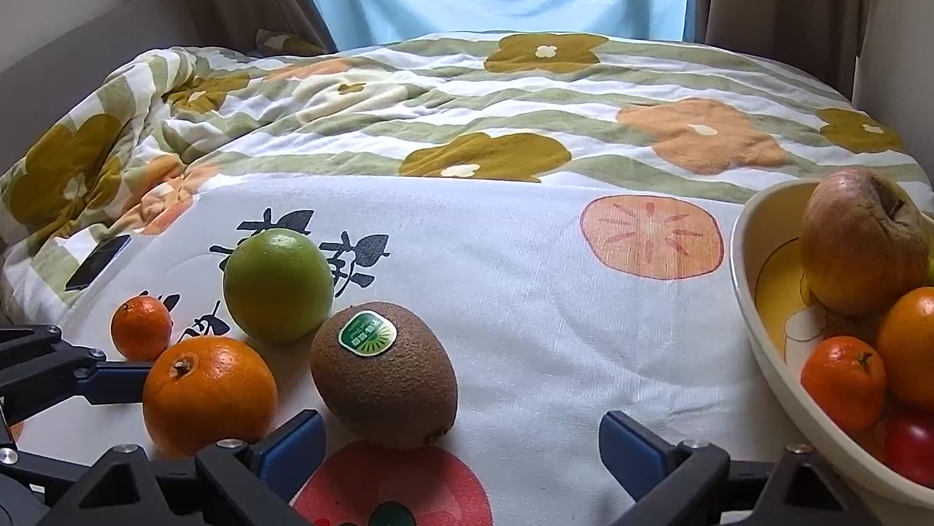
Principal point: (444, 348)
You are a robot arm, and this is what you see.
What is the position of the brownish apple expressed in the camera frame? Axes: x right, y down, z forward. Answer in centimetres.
(16.5, -2.6, 14.2)
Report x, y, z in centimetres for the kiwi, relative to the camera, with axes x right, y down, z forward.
(-2.1, 3.2, 16.0)
